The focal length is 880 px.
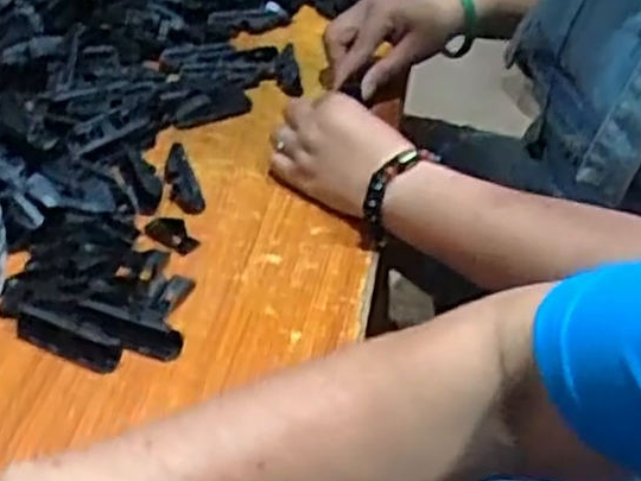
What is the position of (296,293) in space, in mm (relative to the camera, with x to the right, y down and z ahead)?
(-17, 36, 595)

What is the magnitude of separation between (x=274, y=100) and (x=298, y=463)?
0.497 meters

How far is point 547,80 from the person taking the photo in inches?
26.83

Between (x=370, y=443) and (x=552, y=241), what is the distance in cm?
23.9

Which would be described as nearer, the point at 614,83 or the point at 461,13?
the point at 614,83

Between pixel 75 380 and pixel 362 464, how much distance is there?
0.765ft

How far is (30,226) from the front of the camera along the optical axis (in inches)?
23.51

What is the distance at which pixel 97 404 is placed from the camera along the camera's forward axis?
0.505 meters

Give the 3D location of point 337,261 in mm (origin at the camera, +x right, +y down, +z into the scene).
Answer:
(12, 15, 624)

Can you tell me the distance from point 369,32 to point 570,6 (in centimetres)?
19.1

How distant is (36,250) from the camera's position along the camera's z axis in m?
0.593

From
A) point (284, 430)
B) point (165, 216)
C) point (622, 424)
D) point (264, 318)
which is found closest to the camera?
point (622, 424)

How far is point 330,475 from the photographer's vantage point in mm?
353

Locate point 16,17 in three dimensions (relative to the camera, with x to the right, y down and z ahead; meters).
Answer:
(-0.260, -0.190, 0.744)

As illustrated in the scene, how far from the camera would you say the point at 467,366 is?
35.8 cm

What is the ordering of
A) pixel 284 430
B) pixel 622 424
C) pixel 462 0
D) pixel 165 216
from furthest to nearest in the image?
pixel 462 0 > pixel 165 216 > pixel 284 430 > pixel 622 424

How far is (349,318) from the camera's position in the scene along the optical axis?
22.82 inches

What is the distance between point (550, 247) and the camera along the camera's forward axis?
54.3cm

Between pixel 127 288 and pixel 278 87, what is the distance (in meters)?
0.310

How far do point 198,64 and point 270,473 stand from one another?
20.88 inches

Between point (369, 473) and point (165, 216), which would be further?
point (165, 216)

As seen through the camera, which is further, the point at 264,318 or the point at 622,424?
the point at 264,318

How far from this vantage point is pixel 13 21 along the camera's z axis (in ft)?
2.436
